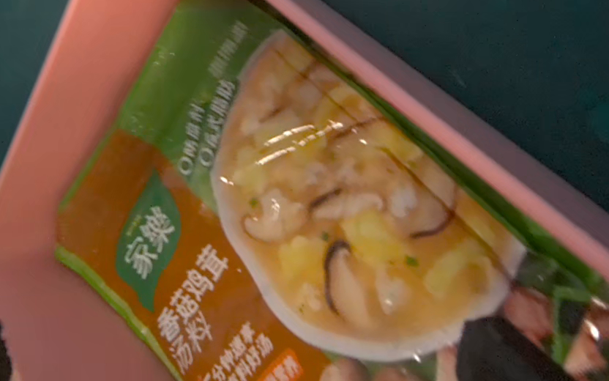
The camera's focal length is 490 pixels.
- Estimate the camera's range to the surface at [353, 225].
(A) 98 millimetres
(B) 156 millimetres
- B
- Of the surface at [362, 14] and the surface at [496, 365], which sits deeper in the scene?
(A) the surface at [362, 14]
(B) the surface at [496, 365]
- A
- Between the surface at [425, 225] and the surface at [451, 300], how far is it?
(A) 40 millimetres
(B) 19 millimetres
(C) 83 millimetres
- B
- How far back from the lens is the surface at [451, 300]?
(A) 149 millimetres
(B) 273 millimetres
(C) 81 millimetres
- A
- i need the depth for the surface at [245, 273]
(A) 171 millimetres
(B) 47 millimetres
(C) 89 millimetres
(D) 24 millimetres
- A
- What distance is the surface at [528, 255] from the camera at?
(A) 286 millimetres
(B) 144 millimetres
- B
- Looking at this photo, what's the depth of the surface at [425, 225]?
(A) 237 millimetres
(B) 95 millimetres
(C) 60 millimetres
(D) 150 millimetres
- D
